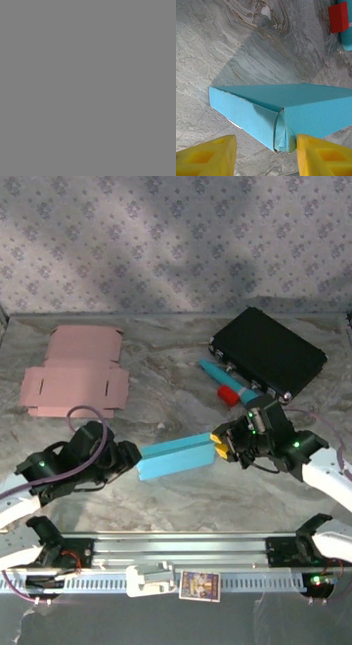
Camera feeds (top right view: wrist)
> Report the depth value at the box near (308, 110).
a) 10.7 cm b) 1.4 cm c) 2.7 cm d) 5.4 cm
a
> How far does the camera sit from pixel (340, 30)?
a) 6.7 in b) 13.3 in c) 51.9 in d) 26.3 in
b
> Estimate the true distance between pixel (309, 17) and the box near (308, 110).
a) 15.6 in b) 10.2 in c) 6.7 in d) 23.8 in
b
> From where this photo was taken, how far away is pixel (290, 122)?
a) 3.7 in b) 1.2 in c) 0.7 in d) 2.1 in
a
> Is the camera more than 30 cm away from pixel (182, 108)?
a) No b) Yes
a
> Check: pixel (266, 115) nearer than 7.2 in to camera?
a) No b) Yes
b
